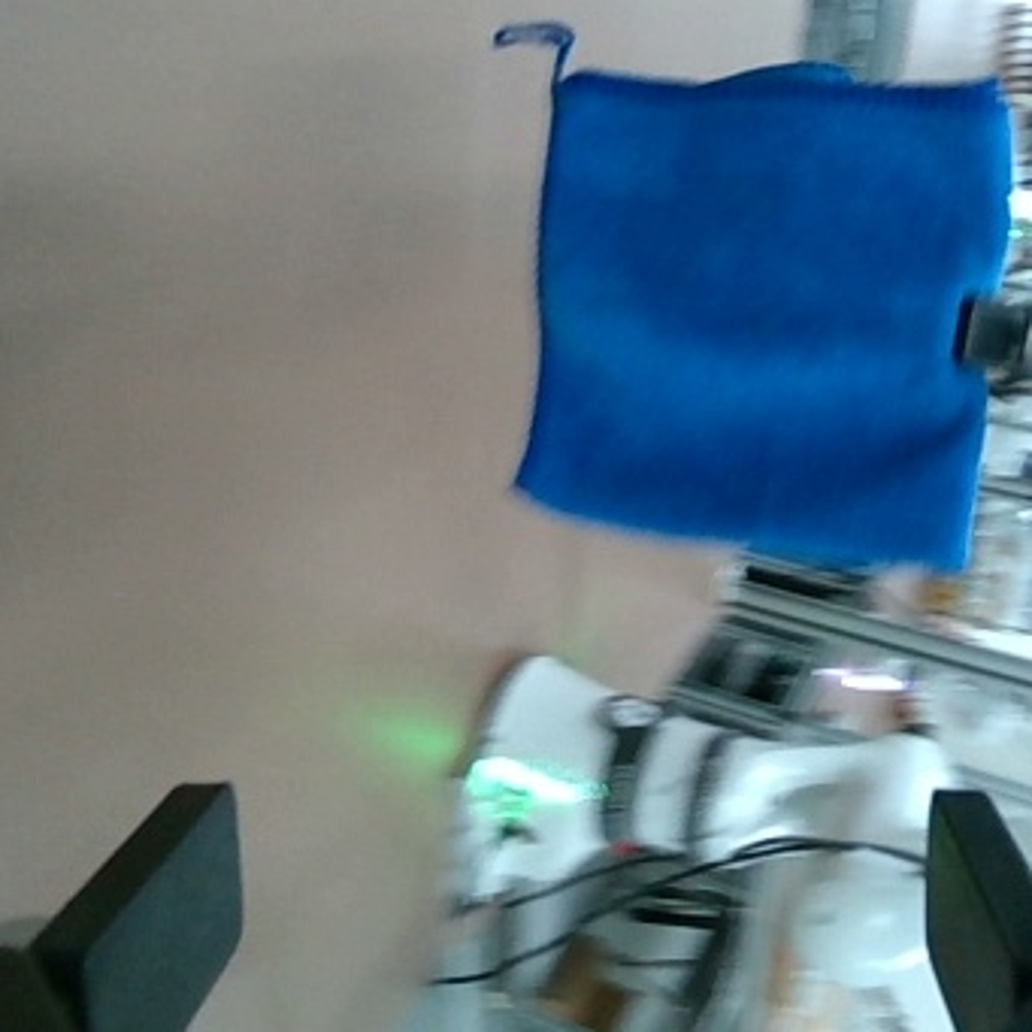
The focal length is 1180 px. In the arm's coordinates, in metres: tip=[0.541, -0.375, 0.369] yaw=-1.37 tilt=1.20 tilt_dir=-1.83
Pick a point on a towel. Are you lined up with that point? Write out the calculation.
Towel: pixel (770, 313)
Spot straight below the gripper: left of the picture
Error right in the picture: about 0.256 m
Error up in the picture: about -0.035 m
Picture right, in the arm's axes = (cos(yaw), sin(yaw)) = (cos(-1.37), sin(-1.37)) = (0.199, -0.980)
Picture up, in the arm's axes = (-sin(yaw), cos(yaw)) = (0.980, 0.199)
Move = error right * picture right + error up * picture up = 0.256 * (0.199, -0.980) + (-0.035) * (0.980, 0.199) = (0.017, -0.258) m
Target = tip + move = (0.541, -0.375) + (0.017, -0.258) = (0.558, -0.633) m
Distance to move = sqrt(0.017^2 + (-0.258)^2) = 0.259 m
Lined up (within 0.02 m)? 0.259 >= 0.02, so no
